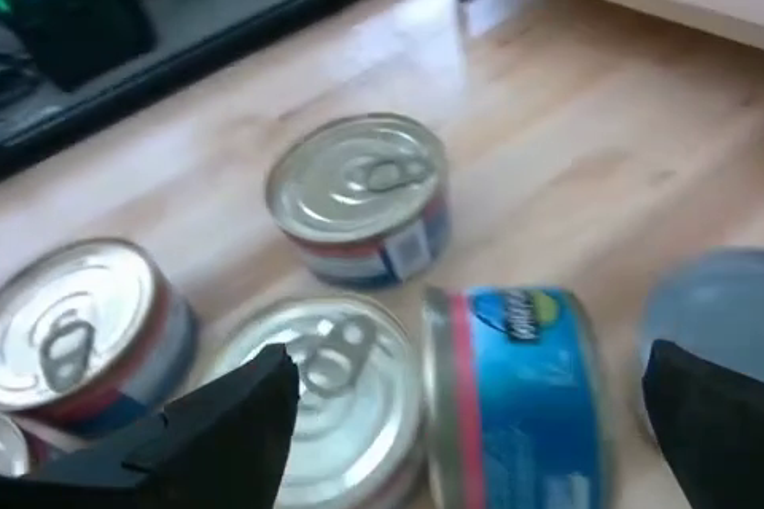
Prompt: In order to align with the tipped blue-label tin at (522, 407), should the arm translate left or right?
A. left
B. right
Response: B

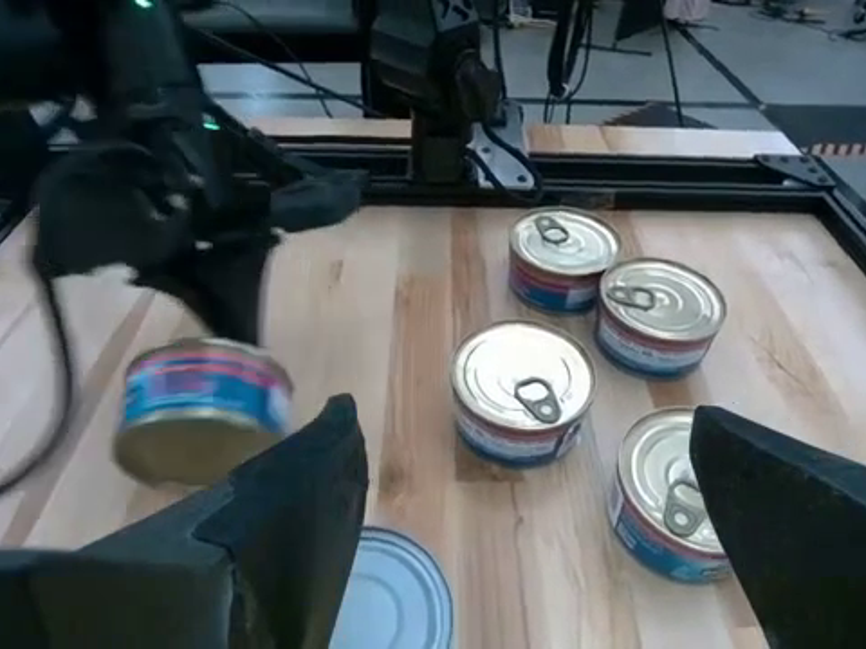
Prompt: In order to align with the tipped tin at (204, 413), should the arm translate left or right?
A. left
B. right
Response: A

